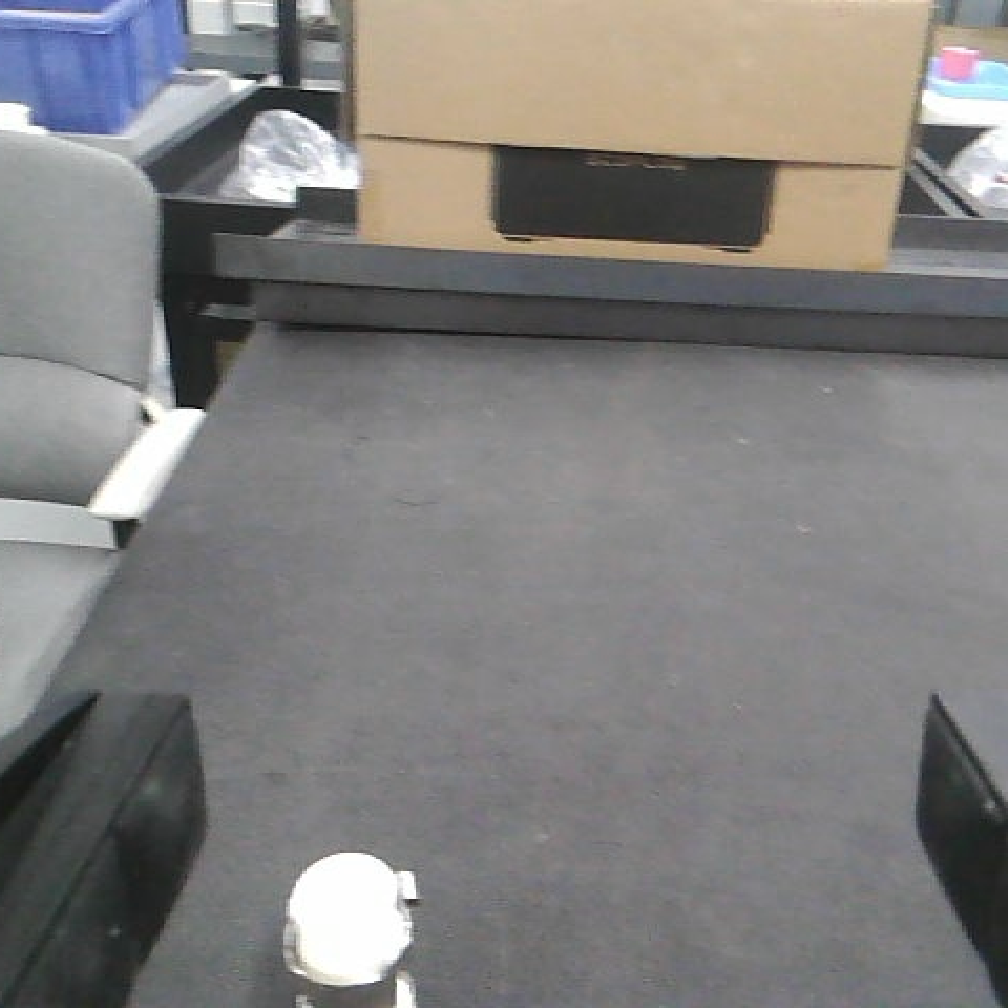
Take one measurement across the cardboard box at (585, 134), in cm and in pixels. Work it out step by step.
True size ≈ 45.6 cm
Opposite edges: (360, 134), (908, 134)
Size in pixels = 908 − 360 = 548 px
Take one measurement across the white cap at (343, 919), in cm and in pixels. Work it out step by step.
True size ≈ 3.9 cm
Opposite edges: (288, 919), (410, 919)
Size in pixels = 410 − 288 = 122 px
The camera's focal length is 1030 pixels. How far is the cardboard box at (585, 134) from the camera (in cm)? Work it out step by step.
Depth = focal length × true size / size in pixels = 1030 × 45.6 / 548 = 85.7 cm
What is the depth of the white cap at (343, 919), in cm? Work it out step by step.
Depth = focal length × true size / size in pixels = 1030 × 3.9 / 122 = 32.9 cm
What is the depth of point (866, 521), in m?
0.710
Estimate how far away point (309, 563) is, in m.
0.639
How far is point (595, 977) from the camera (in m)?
0.419
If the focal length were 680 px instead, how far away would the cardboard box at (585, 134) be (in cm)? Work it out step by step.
Depth = focal length × true size / size in pixels = 680 × 45.6 / 548 = 56.6 cm
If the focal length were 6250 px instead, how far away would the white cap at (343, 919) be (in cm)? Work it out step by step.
Depth = focal length × true size / size in pixels = 6250 × 3.9 / 122 = 199.8 cm
